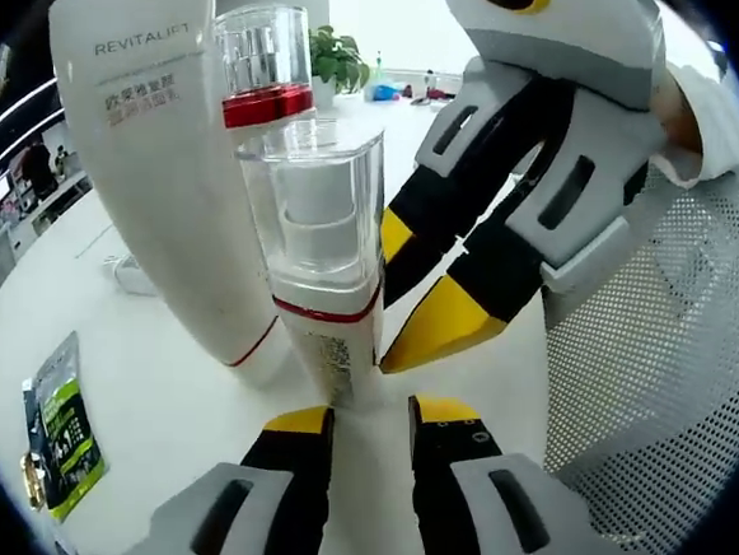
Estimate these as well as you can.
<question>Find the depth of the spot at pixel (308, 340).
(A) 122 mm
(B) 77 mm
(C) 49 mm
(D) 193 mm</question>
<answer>B</answer>
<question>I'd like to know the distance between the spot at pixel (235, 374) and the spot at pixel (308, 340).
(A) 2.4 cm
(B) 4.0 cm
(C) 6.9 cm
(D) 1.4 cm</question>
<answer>C</answer>
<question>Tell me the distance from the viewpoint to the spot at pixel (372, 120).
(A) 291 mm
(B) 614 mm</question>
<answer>B</answer>
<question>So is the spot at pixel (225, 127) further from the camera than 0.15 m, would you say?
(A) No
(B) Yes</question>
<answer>A</answer>
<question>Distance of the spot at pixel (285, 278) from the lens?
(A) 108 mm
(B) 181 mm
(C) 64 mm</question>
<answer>C</answer>
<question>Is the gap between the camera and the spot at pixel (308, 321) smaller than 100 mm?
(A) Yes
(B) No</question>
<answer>A</answer>
